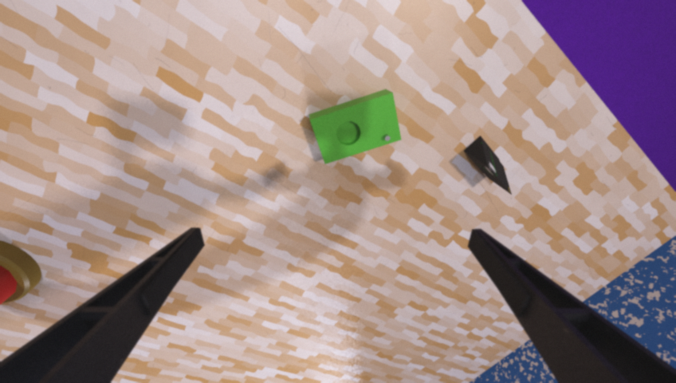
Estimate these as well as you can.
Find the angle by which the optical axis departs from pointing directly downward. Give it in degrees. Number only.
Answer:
29
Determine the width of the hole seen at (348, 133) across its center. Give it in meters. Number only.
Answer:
0.025
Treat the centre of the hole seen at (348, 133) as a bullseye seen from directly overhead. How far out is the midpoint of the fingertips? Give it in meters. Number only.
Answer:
0.035
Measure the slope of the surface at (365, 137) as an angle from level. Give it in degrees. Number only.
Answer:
0
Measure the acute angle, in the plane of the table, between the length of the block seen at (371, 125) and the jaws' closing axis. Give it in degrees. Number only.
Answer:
17
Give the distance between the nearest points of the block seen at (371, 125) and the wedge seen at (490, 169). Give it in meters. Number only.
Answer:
0.093
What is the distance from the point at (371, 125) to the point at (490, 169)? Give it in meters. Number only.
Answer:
0.139
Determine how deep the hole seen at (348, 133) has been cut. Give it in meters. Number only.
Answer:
0.007
